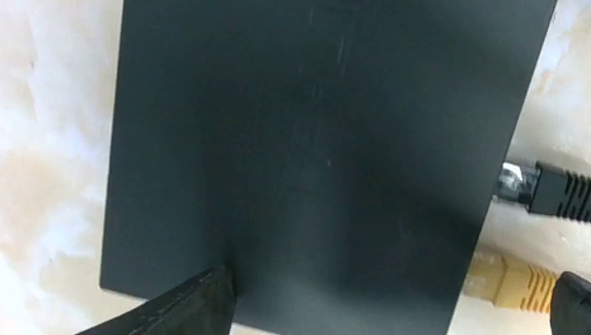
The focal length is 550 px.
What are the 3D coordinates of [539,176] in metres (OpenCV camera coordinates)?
(0.065, 0.002, 0.138)

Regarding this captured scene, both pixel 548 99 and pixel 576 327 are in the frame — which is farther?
pixel 548 99

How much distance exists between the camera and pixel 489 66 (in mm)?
126

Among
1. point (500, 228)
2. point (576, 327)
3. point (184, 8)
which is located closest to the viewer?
point (576, 327)

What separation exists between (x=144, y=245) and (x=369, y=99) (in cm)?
7.4

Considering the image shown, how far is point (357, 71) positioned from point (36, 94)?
10.4 cm

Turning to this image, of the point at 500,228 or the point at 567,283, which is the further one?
the point at 500,228

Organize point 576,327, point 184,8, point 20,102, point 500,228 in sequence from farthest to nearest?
point 20,102
point 500,228
point 184,8
point 576,327

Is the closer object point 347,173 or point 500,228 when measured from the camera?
point 347,173

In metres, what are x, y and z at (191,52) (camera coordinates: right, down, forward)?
(-0.024, -0.027, 0.141)

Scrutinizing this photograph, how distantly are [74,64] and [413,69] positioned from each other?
104 millimetres

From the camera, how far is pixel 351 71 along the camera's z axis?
13.4 cm

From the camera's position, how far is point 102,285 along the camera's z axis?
0.163 meters

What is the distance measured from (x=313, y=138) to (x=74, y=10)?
8.3cm

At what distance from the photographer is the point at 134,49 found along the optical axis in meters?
0.144

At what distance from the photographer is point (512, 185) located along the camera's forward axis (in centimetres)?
14.1

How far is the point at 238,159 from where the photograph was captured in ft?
0.477

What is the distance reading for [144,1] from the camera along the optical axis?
141 mm

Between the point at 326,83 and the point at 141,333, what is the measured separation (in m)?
0.070

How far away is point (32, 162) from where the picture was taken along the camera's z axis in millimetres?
189

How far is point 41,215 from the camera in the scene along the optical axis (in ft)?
0.633

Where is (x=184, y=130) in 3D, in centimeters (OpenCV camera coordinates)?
(-2.7, -0.9, 14.7)

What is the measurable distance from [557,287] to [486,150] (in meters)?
0.041
